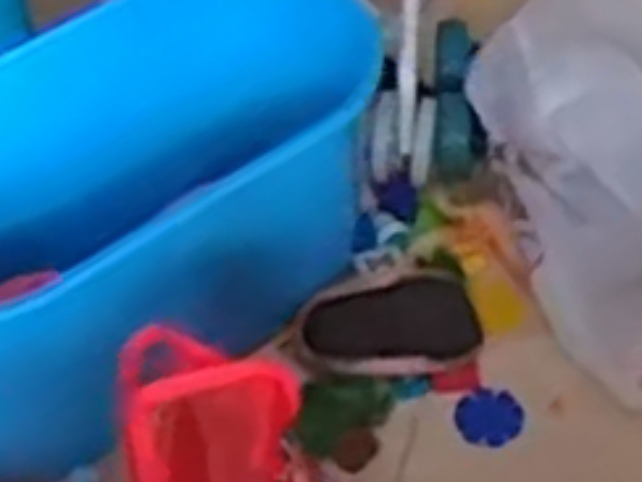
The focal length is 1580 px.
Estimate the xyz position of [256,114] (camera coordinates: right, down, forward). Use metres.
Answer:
(-0.047, -0.093, 1.173)

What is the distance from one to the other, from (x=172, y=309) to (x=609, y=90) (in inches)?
13.44

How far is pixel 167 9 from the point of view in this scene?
1.135 metres

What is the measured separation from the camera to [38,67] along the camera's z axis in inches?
43.93

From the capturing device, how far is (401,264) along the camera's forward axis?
1162mm

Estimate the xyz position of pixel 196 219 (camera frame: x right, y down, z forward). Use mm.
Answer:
(-81, -14, 1057)

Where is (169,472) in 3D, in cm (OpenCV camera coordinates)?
(-7.1, 11.0, 77.3)

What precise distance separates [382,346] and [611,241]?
0.181 meters

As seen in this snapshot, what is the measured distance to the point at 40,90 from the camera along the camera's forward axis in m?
1.121

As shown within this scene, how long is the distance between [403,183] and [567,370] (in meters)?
0.203

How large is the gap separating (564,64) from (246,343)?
29.7 cm

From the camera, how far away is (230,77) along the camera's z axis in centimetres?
116.2

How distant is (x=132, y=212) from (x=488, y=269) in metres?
0.267

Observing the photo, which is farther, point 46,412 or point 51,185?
point 51,185

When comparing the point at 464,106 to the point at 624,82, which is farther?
the point at 464,106

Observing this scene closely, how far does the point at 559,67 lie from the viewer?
3.656 feet

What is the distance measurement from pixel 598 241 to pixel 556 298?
0.052 metres

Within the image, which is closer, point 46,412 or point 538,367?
point 46,412

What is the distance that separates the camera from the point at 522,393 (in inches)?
43.71

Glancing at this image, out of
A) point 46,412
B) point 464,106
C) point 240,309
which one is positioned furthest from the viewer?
point 464,106

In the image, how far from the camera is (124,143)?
3.863 ft

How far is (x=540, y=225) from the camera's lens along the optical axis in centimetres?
115.2

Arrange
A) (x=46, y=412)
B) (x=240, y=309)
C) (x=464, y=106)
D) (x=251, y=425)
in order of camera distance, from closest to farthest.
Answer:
(x=251, y=425) → (x=46, y=412) → (x=240, y=309) → (x=464, y=106)
